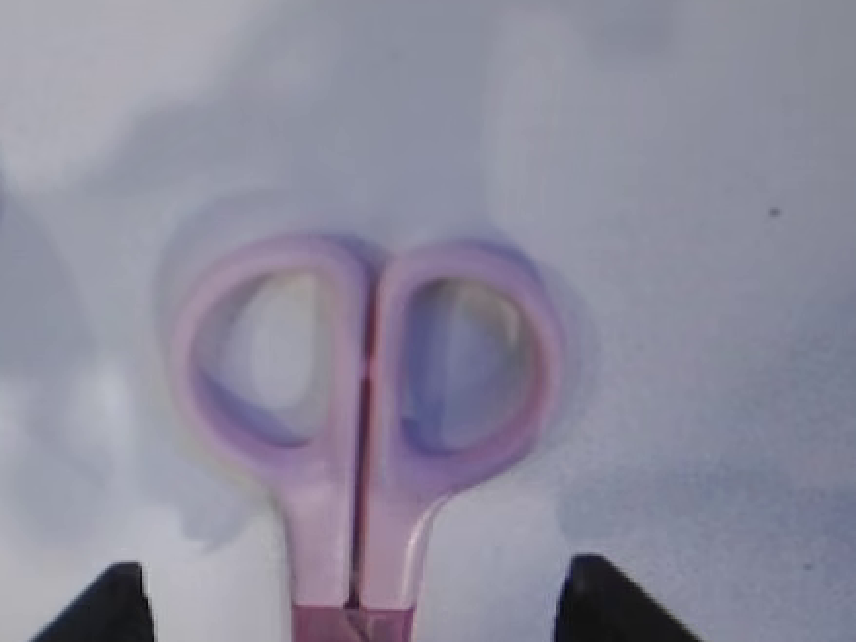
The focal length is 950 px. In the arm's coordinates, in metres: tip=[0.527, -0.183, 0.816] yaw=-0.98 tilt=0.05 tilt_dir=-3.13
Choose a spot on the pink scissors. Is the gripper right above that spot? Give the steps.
Pink scissors: at (359, 479)
Where the gripper would land: (351, 506)
Offset right in the image ≈ 0.001 m
Offset up in the image ≈ 0.004 m
Image right, in the arm's axes = (cos(yaw), sin(yaw)) = (cos(-0.98), sin(-0.98)) = (0.557, -0.830)
Image up, in the arm's axes = (-sin(yaw), cos(yaw)) = (0.830, 0.557)
Move = offset right × image right + offset up × image up = 0.001 × (0.557, -0.830) + 0.004 × (0.830, 0.557) = (0.004, 0.001) m
Target = tip + move = (0.527, -0.183) + (0.004, 0.001) = (0.531, -0.182) m
Distance to move = √(0.004² + 0.001²) = 0.004 m
Lined up (within 0.02 m)? 0.004 < 0.02, so yes
